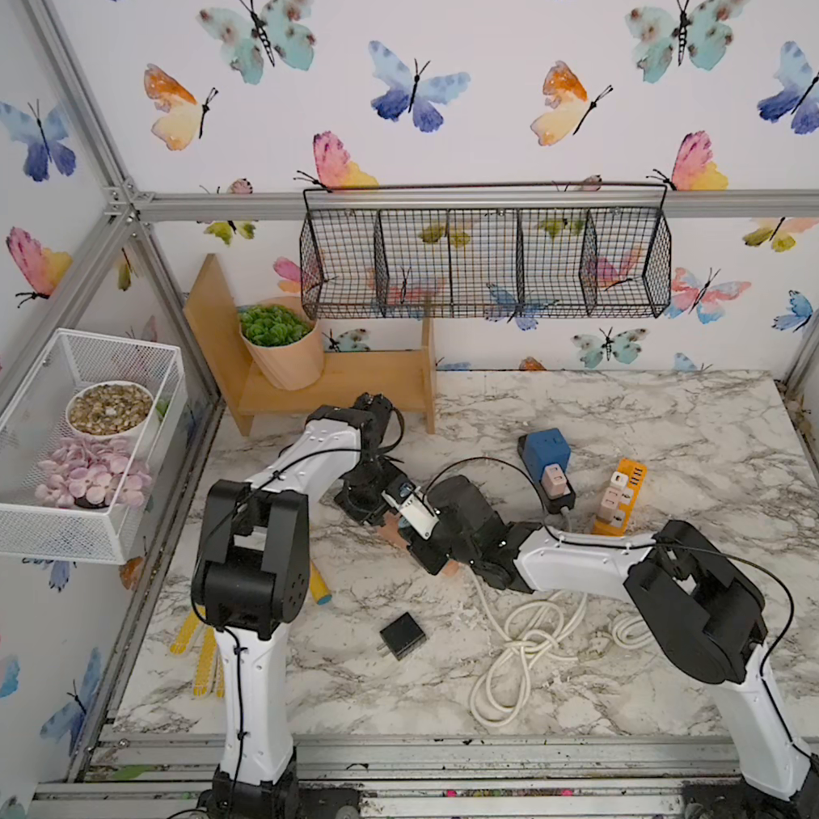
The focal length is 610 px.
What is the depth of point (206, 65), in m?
0.82
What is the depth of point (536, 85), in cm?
85.2
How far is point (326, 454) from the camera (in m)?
0.67
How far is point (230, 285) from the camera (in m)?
1.09
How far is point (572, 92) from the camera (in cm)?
86.2
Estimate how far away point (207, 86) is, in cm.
84.4
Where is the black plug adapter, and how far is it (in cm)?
(401, 635), 88.0 cm
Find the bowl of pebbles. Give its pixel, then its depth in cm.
(112, 409), 72.5 cm
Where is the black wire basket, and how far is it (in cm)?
(605, 250), 100.1 cm
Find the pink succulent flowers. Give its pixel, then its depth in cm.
(79, 471), 63.1 cm
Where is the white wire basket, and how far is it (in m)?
(88, 468), 0.632 m
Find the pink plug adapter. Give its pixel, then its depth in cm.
(555, 483), 99.4 cm
